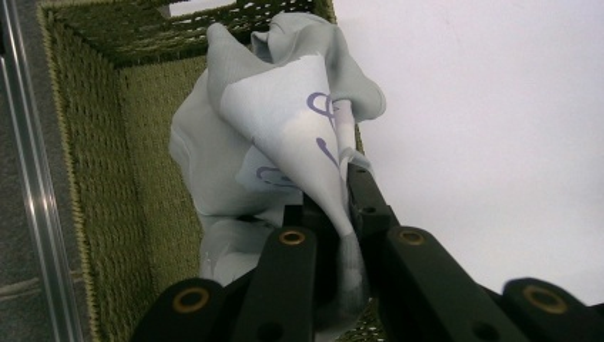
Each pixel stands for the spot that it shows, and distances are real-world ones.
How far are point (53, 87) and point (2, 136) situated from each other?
1.07 meters

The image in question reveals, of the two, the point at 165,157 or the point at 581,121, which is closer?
the point at 165,157

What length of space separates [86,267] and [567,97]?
1.917 ft

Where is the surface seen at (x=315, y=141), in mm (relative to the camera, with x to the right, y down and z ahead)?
(4, -9, 91)

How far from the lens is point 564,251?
39.8cm

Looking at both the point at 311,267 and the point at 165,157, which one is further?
the point at 165,157

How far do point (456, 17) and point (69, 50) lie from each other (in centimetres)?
45.1

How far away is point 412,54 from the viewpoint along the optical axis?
401 mm

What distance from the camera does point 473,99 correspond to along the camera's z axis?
0.40 meters

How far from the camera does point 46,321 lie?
993 millimetres

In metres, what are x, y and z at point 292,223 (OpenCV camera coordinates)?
(-0.003, 0.015, 0.092)

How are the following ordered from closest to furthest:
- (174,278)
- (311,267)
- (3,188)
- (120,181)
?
(311,267)
(120,181)
(174,278)
(3,188)

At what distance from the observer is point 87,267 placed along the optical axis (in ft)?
0.85

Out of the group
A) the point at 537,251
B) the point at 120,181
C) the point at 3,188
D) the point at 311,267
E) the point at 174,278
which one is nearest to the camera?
the point at 311,267

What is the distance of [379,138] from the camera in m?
0.39

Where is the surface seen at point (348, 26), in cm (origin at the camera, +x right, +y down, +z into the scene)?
(6.0, -18.8, 39.9)

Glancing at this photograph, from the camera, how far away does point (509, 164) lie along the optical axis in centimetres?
40.0

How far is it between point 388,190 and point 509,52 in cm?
24.7

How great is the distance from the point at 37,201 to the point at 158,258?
0.94 m

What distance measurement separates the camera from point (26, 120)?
100.6 centimetres

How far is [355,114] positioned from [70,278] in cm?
121.1

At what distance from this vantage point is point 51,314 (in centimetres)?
99.3

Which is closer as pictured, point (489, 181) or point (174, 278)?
point (174, 278)
